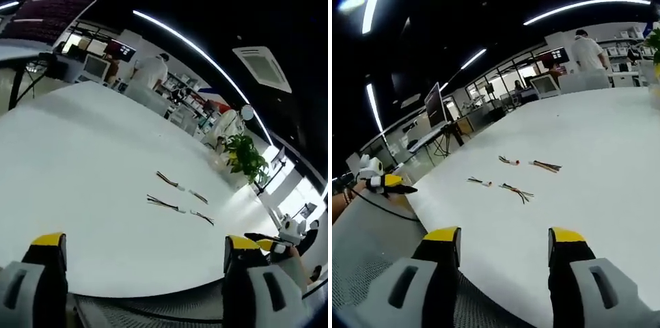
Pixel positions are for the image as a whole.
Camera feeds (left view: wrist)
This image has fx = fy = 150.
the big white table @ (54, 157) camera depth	7.6 inches.
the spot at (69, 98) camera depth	16.2 inches.
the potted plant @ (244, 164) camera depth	31.6 inches.
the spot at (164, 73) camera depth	89.5 inches.
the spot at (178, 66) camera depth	188.1 inches.
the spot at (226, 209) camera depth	19.9 inches.
